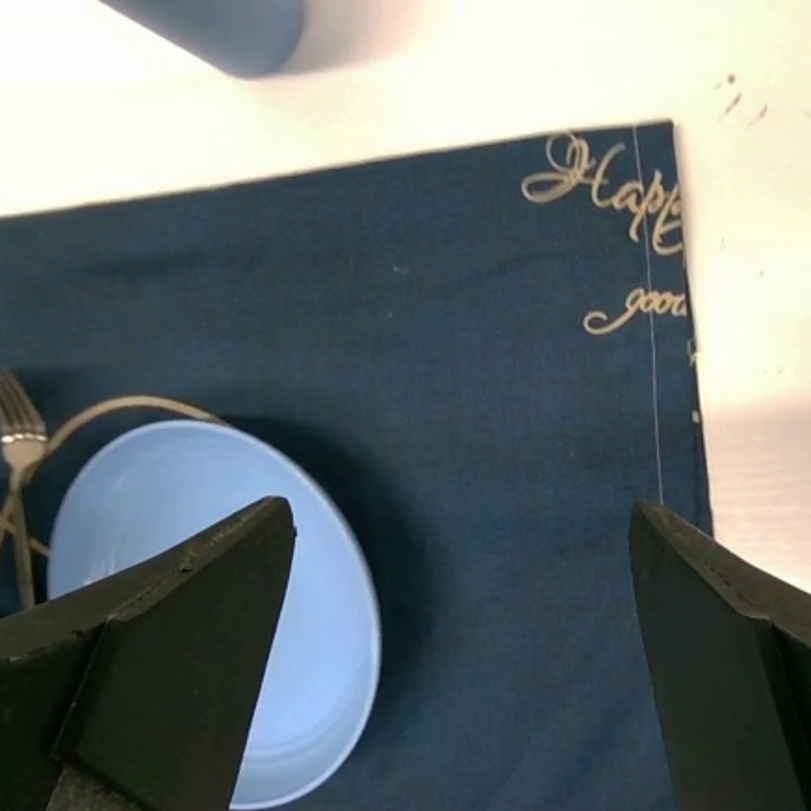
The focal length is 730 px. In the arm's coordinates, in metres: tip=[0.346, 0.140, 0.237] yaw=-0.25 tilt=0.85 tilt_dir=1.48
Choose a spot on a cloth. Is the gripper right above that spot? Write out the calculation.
Cloth: pixel (455, 331)
Where the gripper would land: (552, 446)
Offset right in the picture ~ -0.049 m
Offset up in the picture ~ 0.058 m
Picture right, in the arm's axes = (cos(yaw), sin(yaw)) = (cos(-0.25), sin(-0.25)) = (0.969, -0.247)
Picture up, in the arm's axes = (-sin(yaw), cos(yaw)) = (0.247, 0.969)
Move = offset right * picture right + offset up * picture up = -0.049 * (0.969, -0.247) + 0.058 * (0.247, 0.969) = (-0.033, 0.068) m
New position = tip + move = (0.346, 0.140) + (-0.033, 0.068) = (0.313, 0.208) m
Length of the move = sqrt((-0.033)**2 + 0.068**2) = 0.076 m
Lined up (within 0.02 m)? 0.076 >= 0.02, so no
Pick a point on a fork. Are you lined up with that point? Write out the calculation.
Fork: pixel (21, 427)
Where the gripper would land: (552, 446)
Offset right in the picture ~ -0.296 m
Offset up in the picture ~ 0.007 m
Picture right, in the arm's axes = (cos(yaw), sin(yaw)) = (cos(-0.25), sin(-0.25)) = (0.969, -0.247)
Picture up, in the arm's axes = (-sin(yaw), cos(yaw)) = (0.247, 0.969)
Move = offset right * picture right + offset up * picture up = -0.296 * (0.969, -0.247) + 0.007 * (0.247, 0.969) = (-0.285, 0.080) m
New position = tip + move = (0.346, 0.140) + (-0.285, 0.080) = (0.061, 0.220) m
Length of the move = sqrt((-0.285)**2 + 0.080**2) = 0.296 m
Lined up (within 0.02 m)? 0.296 >= 0.02, so no
